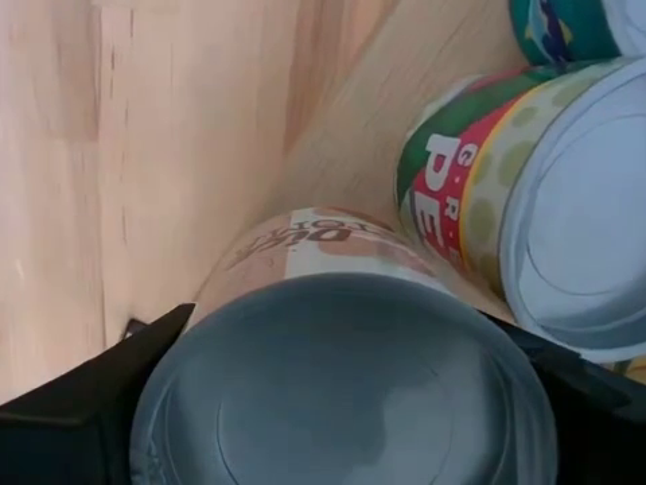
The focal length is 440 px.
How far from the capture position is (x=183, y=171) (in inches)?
10.45

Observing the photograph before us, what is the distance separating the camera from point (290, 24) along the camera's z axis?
254mm

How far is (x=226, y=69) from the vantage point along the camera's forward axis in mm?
253

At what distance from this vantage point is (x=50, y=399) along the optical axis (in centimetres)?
5.7

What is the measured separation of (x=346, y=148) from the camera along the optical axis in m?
0.134

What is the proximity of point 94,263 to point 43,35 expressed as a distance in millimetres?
134

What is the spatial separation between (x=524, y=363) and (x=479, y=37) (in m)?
0.100

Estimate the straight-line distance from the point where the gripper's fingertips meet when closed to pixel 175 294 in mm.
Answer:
207

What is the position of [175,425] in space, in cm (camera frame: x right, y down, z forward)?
(-2.5, 3.0, 7.0)

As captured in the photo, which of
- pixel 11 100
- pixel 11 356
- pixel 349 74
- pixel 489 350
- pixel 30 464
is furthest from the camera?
pixel 11 356

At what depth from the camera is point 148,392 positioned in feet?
0.221

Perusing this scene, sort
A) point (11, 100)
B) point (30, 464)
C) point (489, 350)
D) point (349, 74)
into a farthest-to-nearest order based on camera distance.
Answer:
point (11, 100)
point (349, 74)
point (489, 350)
point (30, 464)

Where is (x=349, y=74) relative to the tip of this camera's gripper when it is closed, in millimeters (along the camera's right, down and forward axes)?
(6, -69, 20)

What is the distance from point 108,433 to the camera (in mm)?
58

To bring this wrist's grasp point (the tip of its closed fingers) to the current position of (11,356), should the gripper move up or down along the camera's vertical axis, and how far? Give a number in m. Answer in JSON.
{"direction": "down", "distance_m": 0.057}

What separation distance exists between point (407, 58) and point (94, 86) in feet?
0.633

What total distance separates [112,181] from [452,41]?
0.688 feet

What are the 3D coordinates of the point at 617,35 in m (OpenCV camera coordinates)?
(0.069, -0.048, 0.108)

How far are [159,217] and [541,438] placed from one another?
0.246 meters

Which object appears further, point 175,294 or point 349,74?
point 175,294

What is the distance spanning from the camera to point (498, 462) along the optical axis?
3.36 inches

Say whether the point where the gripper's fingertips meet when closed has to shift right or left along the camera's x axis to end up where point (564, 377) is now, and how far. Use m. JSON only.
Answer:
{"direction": "right", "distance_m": 0.037}

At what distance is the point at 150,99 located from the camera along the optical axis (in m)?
0.248

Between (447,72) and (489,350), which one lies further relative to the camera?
(447,72)

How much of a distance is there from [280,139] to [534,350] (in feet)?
0.718

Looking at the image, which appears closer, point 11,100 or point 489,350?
point 489,350

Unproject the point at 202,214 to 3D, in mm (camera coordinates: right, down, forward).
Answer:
(-78, -18, 277)
